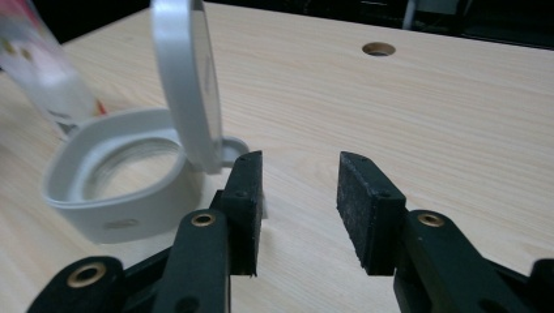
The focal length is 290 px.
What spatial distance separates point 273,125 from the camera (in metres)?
0.321

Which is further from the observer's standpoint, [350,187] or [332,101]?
[332,101]

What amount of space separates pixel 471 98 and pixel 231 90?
292 millimetres

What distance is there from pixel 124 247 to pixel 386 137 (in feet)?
0.860

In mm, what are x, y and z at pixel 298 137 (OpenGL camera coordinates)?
(23, 20, -304)

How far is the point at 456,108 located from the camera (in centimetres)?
31.7

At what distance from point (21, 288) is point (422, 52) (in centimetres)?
51.6

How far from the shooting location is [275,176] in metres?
0.269

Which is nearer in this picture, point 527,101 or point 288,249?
point 288,249

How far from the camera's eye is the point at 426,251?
58mm

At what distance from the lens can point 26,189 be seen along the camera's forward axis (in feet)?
0.932

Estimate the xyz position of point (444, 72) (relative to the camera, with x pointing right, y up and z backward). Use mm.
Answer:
(221, 111, -371)

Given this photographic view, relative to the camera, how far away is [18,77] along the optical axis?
245mm

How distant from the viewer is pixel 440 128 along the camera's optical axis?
0.297 m

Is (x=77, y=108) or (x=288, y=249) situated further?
(x=77, y=108)

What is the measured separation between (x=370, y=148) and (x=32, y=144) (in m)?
0.390

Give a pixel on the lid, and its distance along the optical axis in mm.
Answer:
(186, 78), 103 mm

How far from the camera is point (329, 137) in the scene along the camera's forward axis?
11.81 inches
